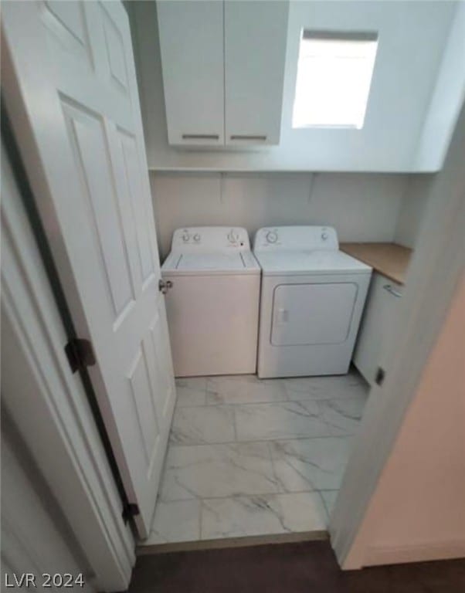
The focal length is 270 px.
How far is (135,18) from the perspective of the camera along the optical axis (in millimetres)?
1766

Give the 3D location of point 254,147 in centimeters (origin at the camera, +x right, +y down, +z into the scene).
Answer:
(17, -115, 205)

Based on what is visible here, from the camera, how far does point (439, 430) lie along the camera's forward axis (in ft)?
2.57

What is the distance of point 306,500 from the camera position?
1358mm

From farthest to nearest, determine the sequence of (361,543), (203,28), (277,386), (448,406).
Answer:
(277,386), (203,28), (361,543), (448,406)

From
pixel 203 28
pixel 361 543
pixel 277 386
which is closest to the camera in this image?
pixel 361 543

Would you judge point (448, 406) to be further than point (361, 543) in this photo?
No

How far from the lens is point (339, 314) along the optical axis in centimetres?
195

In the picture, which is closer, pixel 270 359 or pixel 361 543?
pixel 361 543

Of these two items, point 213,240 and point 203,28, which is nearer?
point 203,28

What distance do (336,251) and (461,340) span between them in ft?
5.60

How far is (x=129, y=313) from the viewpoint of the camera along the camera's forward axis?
3.31ft

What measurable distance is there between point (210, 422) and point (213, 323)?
2.18ft

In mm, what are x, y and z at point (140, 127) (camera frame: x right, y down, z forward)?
(-423, -780, 1231)

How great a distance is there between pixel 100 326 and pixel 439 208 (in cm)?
89

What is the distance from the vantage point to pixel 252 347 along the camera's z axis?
81.6 inches

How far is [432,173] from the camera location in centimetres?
204

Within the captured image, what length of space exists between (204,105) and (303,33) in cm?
93

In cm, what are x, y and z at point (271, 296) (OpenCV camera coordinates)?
(27, 0, 185)

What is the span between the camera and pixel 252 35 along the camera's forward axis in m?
1.55

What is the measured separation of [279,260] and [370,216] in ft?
3.61

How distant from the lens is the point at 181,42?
155 cm

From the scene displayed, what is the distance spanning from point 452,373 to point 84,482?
1.04 metres
